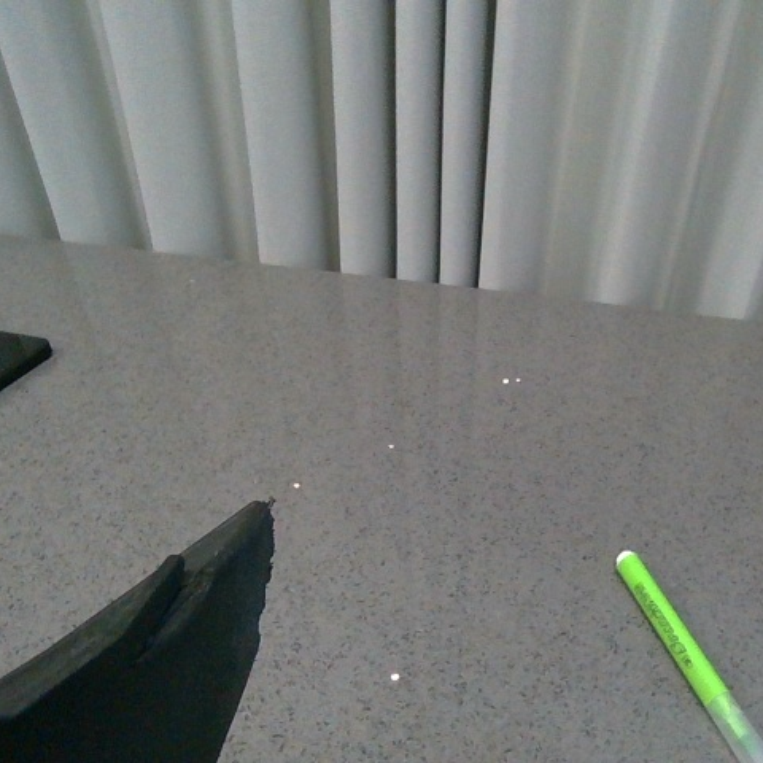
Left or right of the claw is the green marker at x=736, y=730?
right
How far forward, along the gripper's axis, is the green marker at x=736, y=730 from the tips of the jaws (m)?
0.099
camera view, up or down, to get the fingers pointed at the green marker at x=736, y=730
down
